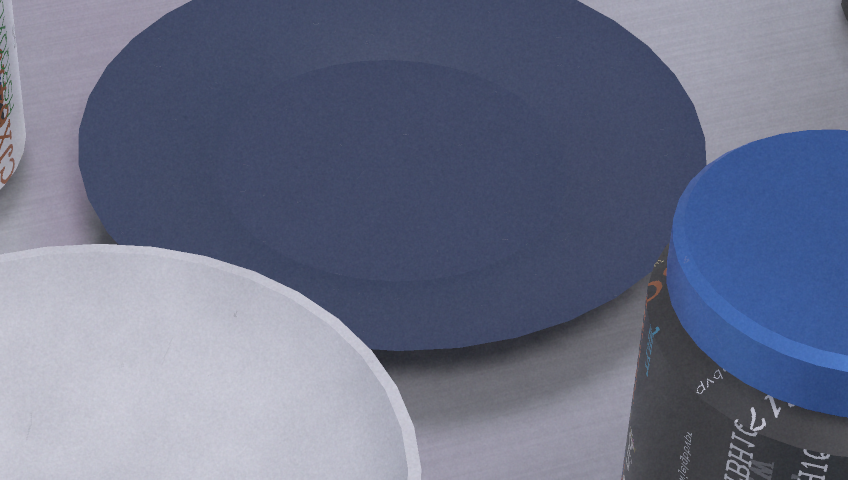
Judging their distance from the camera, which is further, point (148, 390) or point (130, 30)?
point (130, 30)

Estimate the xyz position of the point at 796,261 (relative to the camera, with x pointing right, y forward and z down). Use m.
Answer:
(0.069, 0.406, 0.004)

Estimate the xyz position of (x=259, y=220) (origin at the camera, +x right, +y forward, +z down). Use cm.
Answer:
(-4.6, 61.7, -0.5)

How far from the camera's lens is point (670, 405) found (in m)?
0.417

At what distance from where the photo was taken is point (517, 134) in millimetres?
651

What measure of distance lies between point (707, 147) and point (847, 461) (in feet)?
0.877

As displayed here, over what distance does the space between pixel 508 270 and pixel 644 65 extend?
0.318ft

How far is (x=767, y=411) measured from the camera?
0.400 m

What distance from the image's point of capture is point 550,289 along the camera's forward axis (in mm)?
587

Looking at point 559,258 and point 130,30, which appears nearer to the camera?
point 559,258

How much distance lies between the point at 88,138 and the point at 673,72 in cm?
18.4

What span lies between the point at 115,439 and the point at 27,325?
0.119ft

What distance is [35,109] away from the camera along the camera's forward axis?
25.91 inches

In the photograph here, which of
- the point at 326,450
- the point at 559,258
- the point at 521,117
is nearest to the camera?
the point at 326,450

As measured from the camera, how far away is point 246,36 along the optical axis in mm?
671

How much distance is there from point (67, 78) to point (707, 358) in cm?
31.6

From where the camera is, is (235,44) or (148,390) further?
(235,44)

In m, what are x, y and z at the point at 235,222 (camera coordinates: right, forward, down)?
(-0.053, 0.615, -0.005)

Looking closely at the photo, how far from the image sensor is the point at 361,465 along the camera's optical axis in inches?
20.51

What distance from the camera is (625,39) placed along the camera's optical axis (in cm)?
67.0

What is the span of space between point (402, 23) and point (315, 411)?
0.601 feet

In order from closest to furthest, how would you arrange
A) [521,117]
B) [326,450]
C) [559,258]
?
[326,450] < [559,258] < [521,117]

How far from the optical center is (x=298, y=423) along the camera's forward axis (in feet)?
1.767
